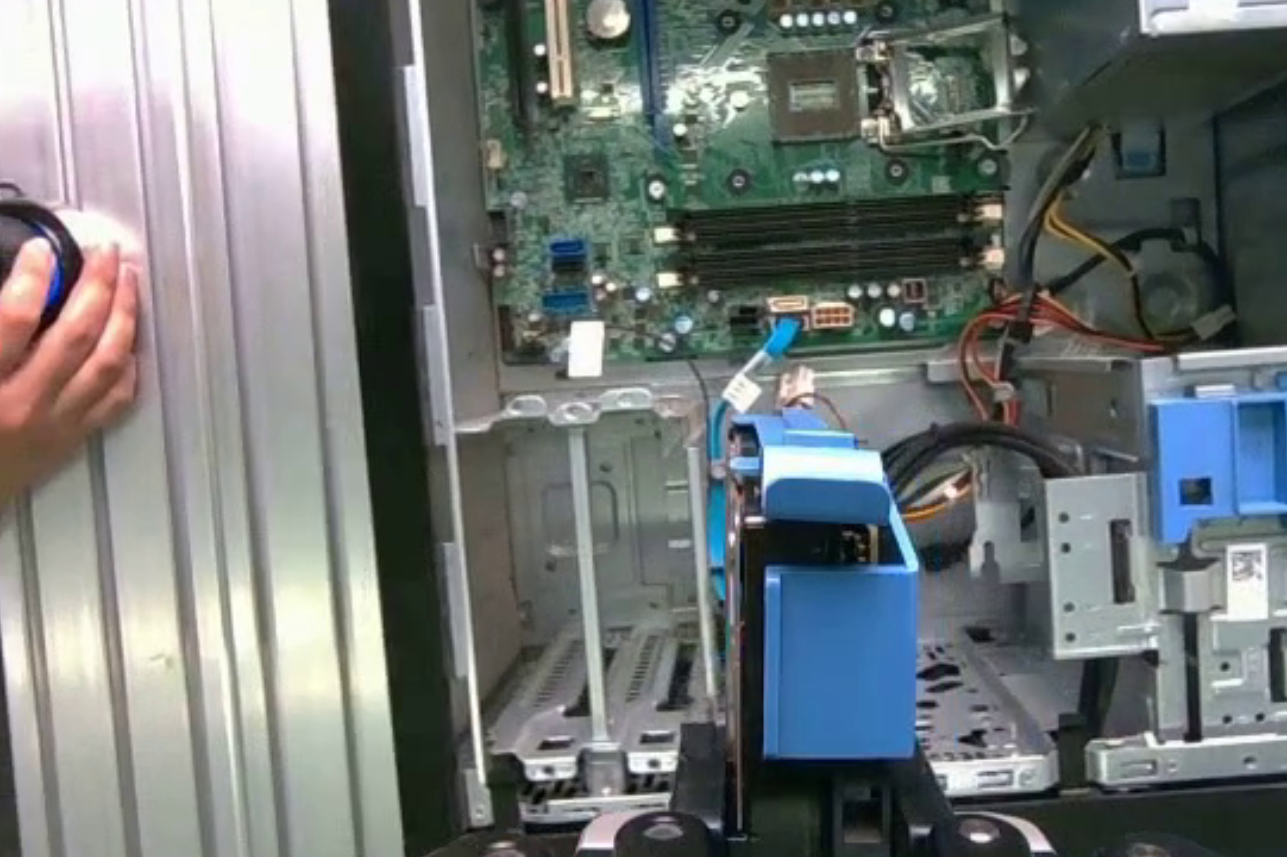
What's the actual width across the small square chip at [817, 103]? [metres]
0.041m.
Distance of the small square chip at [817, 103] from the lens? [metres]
0.440m.
